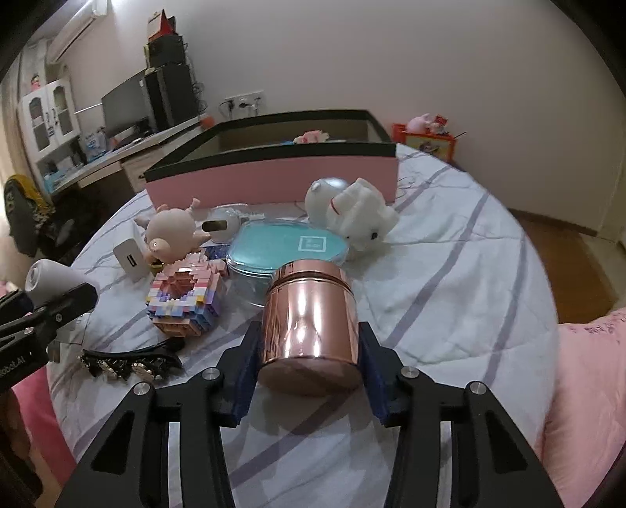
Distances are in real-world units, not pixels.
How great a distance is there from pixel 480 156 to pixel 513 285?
161.5 cm

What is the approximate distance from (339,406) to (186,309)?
94mm

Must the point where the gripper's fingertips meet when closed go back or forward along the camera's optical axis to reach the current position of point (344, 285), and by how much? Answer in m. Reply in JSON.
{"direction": "back", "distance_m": 0.018}

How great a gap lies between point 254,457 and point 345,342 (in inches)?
2.62

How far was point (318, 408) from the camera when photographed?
96mm

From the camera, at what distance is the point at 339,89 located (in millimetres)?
1060

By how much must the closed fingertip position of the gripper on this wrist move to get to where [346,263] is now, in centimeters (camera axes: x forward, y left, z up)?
(3.5, -2.5, 3.9)

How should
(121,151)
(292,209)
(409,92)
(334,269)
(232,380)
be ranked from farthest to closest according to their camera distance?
(409,92) → (121,151) → (292,209) → (334,269) → (232,380)

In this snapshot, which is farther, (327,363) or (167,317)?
(167,317)

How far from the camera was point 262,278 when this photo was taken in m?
0.126

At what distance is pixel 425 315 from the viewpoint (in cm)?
12.6

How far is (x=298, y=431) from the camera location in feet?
0.290

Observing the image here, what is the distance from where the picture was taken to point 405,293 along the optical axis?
0.457ft

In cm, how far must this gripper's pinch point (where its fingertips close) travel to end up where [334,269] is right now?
4.0

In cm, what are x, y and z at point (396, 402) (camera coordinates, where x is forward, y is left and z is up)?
(6.4, -2.8, -4.3)

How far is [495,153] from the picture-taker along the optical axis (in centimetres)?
111.5

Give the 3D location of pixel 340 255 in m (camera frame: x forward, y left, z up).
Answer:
(0.135, -0.018, 0.007)

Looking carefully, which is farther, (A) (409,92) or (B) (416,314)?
(A) (409,92)

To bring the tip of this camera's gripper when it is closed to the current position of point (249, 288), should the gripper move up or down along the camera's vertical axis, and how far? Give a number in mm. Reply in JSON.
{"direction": "up", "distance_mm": 24}

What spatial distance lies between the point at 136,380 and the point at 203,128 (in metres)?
1.464

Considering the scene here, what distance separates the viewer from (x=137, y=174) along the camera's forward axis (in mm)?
947

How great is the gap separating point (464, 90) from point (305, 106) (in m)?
0.976

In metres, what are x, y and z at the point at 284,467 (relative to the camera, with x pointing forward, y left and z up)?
(0.075, 0.010, -0.084)

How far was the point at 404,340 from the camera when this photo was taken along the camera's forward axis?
0.383 ft

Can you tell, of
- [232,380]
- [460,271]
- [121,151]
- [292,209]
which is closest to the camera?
[232,380]

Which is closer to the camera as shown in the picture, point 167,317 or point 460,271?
point 167,317

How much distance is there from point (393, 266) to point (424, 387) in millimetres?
102
